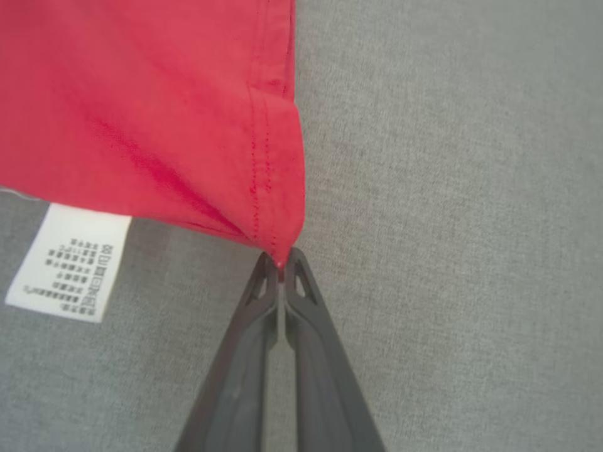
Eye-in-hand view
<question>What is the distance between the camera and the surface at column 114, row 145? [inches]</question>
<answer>5.6 inches</answer>
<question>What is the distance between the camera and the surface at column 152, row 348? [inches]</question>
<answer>5.2 inches</answer>
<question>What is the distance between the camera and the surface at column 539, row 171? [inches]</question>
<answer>7.6 inches</answer>
